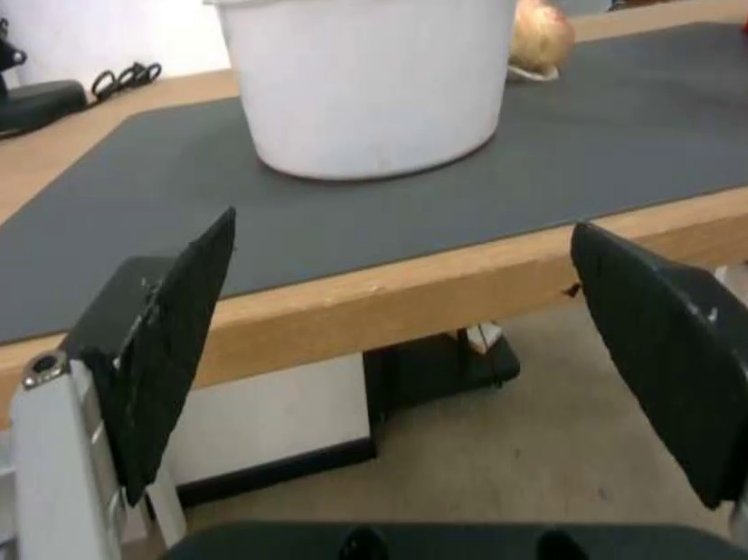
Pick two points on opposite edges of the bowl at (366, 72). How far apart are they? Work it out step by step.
Physical span ≈ 17.8 cm
Endpoints: (239, 90), (508, 52)
Apparent span = √((508 − 239)² + (90 − 52)²) = 272 px
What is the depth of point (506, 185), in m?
0.25
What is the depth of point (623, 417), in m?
1.12
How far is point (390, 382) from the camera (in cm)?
122.7
